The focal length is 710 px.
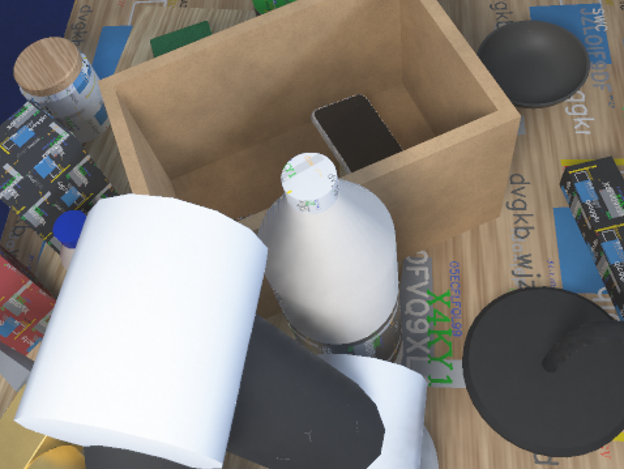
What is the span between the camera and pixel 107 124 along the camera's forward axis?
31.38 inches

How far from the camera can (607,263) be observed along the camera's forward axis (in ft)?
2.073

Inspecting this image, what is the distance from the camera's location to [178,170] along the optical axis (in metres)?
0.751

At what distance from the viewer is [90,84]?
2.447 feet

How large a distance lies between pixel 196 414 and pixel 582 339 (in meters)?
0.311

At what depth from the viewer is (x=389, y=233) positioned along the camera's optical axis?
440 mm

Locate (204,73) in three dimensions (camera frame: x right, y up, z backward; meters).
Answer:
(-0.099, 0.148, -0.643)

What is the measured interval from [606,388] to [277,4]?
19.76 inches

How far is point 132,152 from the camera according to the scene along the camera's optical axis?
22.73 inches

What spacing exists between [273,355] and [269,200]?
1.282 feet

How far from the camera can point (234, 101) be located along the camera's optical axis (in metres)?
0.692

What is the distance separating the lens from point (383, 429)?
460mm

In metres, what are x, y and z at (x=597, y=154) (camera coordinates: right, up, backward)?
(0.284, 0.080, -0.712)
